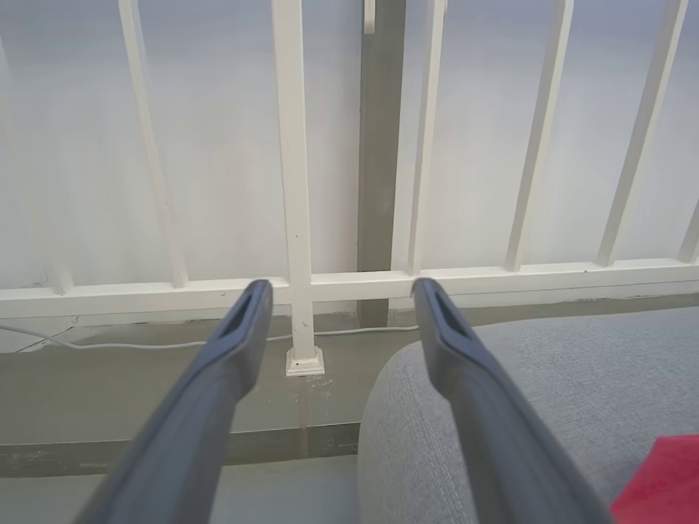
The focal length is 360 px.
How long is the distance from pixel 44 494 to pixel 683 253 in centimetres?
120.1

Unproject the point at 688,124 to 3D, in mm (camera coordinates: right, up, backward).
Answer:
(753, 307, -793)

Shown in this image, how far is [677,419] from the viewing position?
0.741 ft

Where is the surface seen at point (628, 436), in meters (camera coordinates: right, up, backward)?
(0.172, -0.107, -0.221)

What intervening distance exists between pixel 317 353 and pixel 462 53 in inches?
26.50

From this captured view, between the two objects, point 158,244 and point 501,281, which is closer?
point 501,281

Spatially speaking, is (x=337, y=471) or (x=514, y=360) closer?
(x=514, y=360)

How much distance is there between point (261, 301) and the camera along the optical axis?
98 mm

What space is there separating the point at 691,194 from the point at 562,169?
0.332 metres

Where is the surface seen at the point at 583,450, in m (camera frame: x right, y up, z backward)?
(0.142, -0.115, -0.218)

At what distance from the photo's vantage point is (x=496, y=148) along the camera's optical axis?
816 mm

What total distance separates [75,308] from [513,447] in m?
0.704

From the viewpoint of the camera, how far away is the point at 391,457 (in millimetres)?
283

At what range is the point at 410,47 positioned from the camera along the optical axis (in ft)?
2.231

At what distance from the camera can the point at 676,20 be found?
527 mm

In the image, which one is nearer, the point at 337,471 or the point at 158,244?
the point at 337,471

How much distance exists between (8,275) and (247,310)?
1.016 m

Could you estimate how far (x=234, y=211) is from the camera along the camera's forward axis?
0.802m

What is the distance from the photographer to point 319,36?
2.294 feet

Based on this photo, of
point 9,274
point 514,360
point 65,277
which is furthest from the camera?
point 9,274

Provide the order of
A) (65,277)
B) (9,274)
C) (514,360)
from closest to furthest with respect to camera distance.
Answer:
(514,360), (65,277), (9,274)

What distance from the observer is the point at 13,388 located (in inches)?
23.80

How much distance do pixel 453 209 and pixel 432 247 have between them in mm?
103
